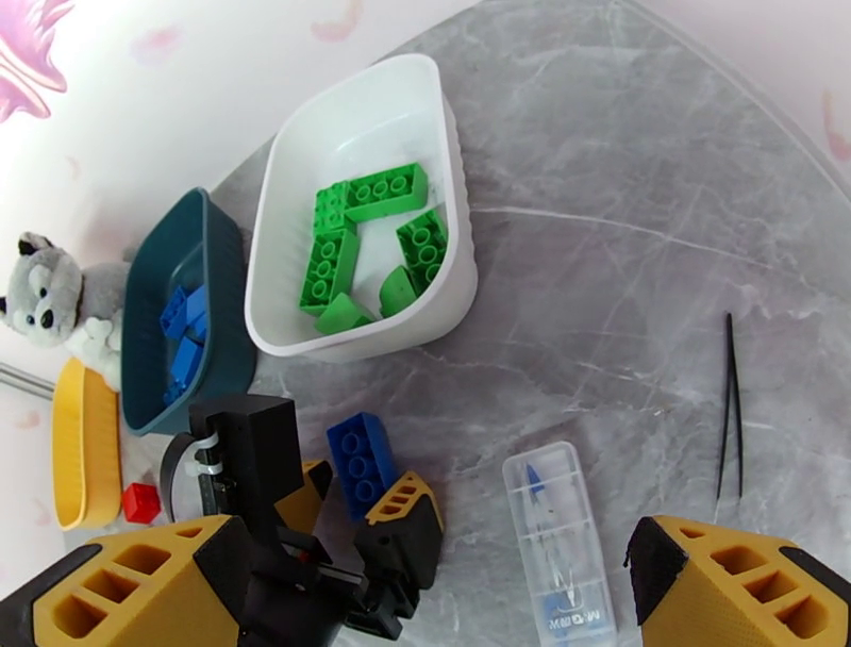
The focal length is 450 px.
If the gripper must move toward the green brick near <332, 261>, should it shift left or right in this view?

Left.

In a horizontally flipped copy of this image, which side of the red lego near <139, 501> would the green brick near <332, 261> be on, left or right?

Left.

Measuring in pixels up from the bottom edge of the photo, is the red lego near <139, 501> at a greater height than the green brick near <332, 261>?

No.

